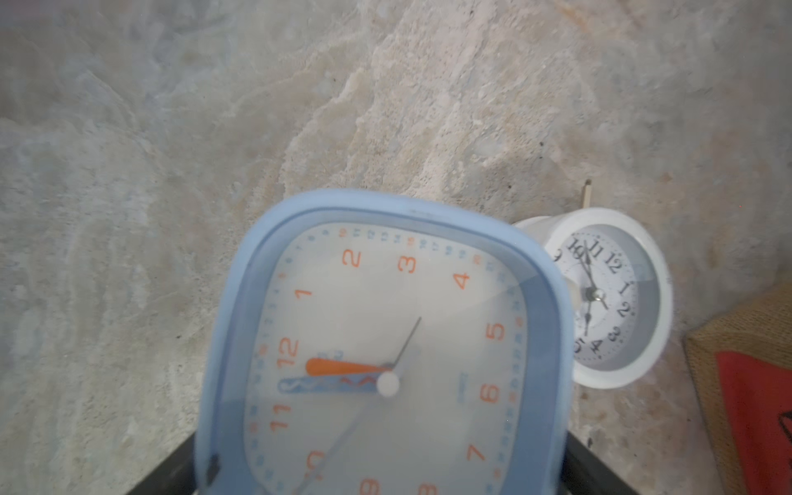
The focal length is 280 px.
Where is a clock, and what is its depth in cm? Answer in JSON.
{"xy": [606, 255], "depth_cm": 14.2}
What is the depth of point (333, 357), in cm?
7.5
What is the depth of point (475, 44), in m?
0.179
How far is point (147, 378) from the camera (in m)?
0.147
